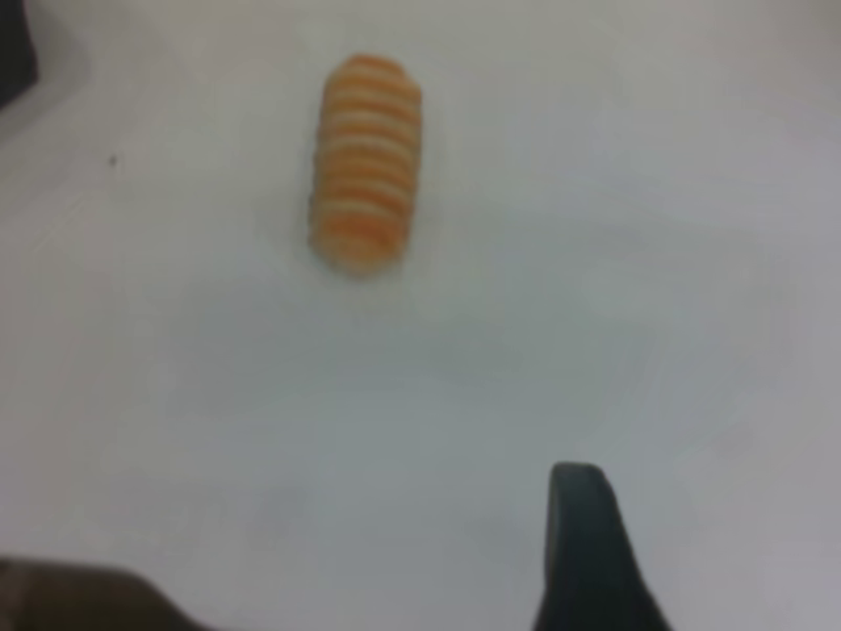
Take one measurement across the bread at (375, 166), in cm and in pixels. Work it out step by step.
Real size ≈ 6.4 cm
Endpoints: (313, 159), (419, 171)
Apparent size = √((419 - 313)² + (171 - 159)²) = 107 px
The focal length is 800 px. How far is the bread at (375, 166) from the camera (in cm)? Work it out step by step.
Distance = focal length · real size / apparent size = 800 · 6.4 / 107 = 47.9 cm
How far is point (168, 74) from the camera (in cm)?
54.5
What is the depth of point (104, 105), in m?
0.53
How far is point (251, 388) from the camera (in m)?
0.45
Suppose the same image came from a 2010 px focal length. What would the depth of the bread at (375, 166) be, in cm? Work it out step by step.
Distance = focal length · real size / apparent size = 2010 · 6.4 / 107 = 120.2 cm
